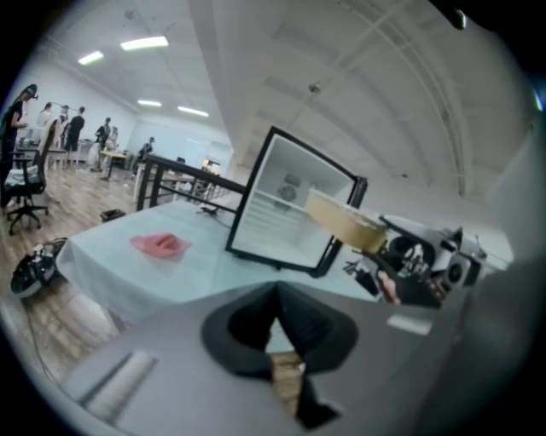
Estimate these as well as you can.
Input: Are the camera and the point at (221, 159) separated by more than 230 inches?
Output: No
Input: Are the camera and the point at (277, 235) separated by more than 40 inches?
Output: No
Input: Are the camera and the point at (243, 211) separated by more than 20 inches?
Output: No
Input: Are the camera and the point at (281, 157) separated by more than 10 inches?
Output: Yes
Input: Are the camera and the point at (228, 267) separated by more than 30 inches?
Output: No
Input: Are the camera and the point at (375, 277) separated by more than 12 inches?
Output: No
